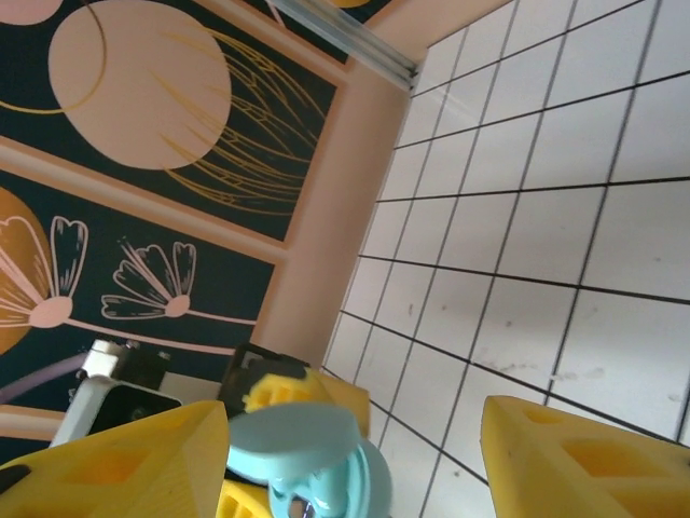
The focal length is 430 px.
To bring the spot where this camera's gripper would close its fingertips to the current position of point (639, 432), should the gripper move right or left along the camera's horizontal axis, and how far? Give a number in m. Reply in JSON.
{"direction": "right", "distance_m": 0.216}

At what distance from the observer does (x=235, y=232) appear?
0.724m

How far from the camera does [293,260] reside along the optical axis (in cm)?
77.2

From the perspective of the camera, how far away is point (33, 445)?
60.6 cm

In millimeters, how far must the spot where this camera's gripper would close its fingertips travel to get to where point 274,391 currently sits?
111

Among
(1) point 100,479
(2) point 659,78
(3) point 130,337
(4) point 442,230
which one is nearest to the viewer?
(1) point 100,479

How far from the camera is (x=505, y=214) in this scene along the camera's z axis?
0.488 meters

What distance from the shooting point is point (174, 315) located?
0.686 m

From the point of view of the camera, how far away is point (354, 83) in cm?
80.8

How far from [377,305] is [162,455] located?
588 mm

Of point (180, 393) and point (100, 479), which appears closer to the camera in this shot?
point (100, 479)

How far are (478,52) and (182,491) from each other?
2.302 ft

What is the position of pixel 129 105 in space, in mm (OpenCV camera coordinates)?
(-326, -240, 642)

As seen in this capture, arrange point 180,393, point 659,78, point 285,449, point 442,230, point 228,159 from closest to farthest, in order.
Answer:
1. point 285,449
2. point 180,393
3. point 659,78
4. point 442,230
5. point 228,159

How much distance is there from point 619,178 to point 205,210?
0.574m

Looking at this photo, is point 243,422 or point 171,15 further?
point 171,15

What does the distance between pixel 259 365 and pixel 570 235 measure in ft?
1.106

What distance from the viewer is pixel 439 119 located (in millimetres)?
666

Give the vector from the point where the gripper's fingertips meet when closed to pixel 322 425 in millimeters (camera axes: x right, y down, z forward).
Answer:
(-9, 18, 44)

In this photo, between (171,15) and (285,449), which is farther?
(171,15)

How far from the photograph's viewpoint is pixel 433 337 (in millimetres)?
524

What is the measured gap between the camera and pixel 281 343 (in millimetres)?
768

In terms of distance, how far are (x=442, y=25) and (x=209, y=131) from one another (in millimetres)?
426

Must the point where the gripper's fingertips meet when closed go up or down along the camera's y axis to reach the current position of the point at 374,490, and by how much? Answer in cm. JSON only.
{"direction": "down", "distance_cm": 4.1}

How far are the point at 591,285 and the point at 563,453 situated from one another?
0.363m

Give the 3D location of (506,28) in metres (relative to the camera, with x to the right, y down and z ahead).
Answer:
(0.227, -0.330, 0.593)

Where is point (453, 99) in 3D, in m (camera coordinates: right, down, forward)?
(0.167, -0.251, 0.650)
